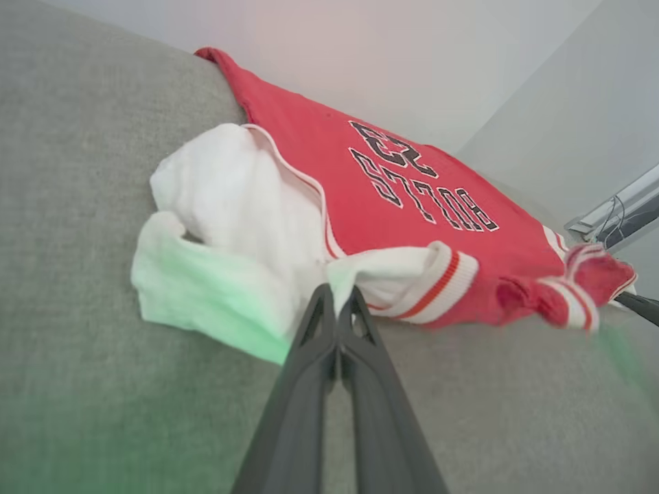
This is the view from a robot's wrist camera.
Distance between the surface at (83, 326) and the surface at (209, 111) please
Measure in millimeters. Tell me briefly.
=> 170 mm or so.
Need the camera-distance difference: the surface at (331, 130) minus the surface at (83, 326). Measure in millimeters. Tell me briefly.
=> By about 173 mm.
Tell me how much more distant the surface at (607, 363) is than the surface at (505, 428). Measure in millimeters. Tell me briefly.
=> 125 mm farther.
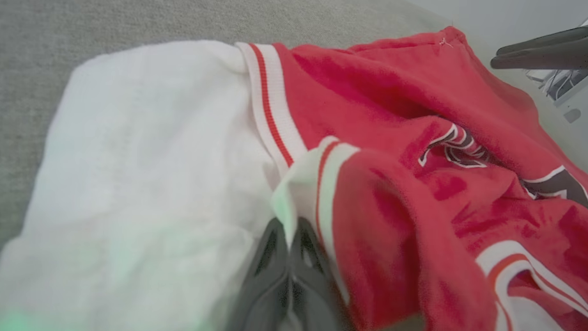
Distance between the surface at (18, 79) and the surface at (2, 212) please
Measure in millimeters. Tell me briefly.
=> 50 mm or so.
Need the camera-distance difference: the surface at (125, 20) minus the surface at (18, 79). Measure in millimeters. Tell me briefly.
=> By about 37 mm.
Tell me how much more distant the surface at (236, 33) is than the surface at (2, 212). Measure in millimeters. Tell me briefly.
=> 89 mm farther.
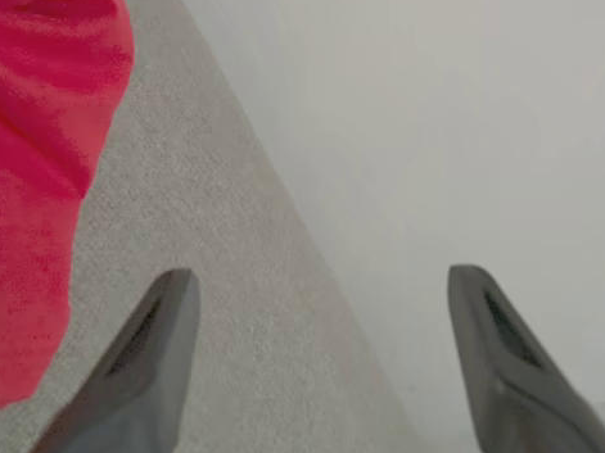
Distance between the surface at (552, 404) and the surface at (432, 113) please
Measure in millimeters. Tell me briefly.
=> 507 mm or so.
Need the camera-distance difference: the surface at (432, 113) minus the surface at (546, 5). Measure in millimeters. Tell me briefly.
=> By about 75 mm.
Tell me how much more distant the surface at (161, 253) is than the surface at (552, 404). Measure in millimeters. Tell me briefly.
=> 195 mm farther.
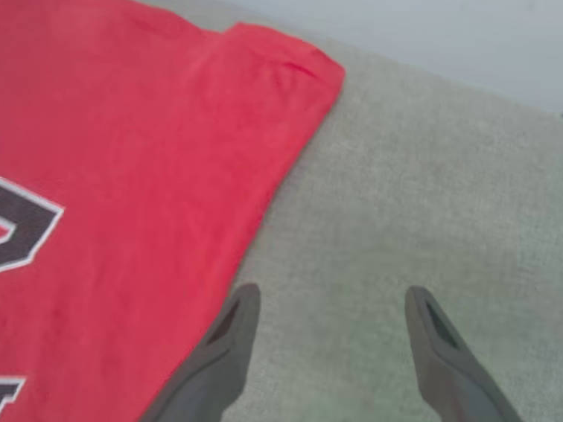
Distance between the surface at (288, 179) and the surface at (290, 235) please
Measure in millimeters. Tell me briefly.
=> 34 mm or so.
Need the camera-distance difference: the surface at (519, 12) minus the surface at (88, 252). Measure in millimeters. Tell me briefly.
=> By about 74 mm.
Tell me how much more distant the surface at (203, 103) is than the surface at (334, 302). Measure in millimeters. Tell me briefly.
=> 43 mm farther.
